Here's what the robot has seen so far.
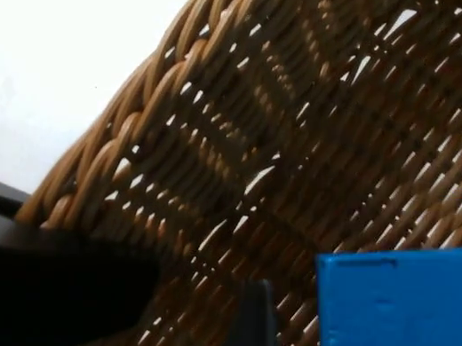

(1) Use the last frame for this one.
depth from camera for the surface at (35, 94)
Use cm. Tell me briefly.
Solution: Looks like 37.6 centimeters.
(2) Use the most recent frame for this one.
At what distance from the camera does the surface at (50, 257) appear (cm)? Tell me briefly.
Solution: 11.2 centimeters or so.
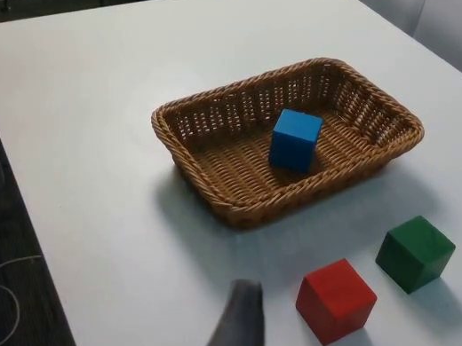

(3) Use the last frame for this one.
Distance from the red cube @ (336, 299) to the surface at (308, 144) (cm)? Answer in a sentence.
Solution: I'd say 20.2 centimeters.
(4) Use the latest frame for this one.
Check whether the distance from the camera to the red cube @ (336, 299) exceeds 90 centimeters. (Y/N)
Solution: N
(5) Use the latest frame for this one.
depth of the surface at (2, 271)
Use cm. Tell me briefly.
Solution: Around 136.6 centimeters.
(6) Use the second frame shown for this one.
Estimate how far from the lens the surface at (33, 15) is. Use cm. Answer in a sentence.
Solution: The camera is 222.9 centimeters from the surface at (33, 15).
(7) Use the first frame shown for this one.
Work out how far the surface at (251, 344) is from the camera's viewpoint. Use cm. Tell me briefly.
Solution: About 8.9 centimeters from the camera.
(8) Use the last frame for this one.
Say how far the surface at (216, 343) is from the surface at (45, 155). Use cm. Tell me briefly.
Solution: 60.7 centimeters or so.
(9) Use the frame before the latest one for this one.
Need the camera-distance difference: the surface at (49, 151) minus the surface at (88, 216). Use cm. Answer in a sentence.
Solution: That's about 23.3 centimeters.
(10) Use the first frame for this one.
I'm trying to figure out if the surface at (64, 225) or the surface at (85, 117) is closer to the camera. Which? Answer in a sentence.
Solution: The surface at (64, 225) sits closer.
